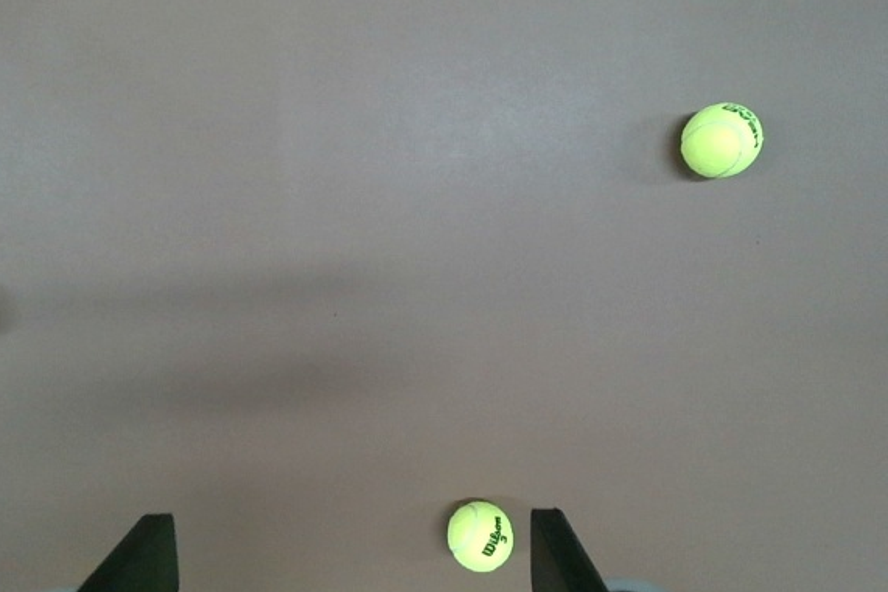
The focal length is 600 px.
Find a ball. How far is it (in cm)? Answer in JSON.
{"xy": [723, 135], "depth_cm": 52.8}
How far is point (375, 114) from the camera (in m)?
0.57
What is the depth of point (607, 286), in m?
0.61
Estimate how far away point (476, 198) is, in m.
0.59
